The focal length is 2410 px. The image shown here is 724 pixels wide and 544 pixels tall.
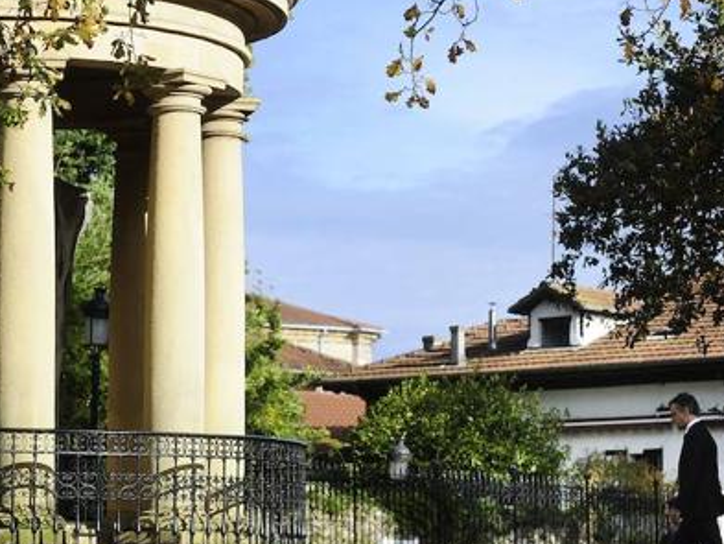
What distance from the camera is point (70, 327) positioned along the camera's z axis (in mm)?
43587

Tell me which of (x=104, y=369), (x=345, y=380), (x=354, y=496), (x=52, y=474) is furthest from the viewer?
(x=345, y=380)

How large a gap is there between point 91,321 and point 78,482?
6396 millimetres

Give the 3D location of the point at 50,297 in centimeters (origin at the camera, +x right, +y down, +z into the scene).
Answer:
(-330, 27, 2545)

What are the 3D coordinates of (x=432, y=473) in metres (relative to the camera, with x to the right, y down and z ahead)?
(1.13, 3.25, 39.07)

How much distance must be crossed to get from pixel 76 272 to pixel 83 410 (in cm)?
268

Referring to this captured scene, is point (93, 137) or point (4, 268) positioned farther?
point (93, 137)

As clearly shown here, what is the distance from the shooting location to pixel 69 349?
43897 millimetres

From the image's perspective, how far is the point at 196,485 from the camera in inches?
978

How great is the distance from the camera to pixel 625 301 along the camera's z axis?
3277cm

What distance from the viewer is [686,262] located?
102ft

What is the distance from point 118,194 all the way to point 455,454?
25.1 m

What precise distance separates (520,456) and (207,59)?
28.6 meters

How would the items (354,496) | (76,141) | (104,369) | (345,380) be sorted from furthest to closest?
(345,380) > (76,141) > (104,369) > (354,496)

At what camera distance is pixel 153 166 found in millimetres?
26292

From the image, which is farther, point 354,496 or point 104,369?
point 104,369

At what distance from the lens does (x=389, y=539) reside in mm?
38427

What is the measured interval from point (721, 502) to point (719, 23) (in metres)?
9.13

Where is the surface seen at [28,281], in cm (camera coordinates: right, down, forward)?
(-350, 10, 2519)

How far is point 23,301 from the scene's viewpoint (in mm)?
25191

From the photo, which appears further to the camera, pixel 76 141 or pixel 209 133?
pixel 76 141

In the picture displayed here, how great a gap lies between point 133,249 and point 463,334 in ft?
158

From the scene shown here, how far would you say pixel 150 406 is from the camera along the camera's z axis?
85.5 feet
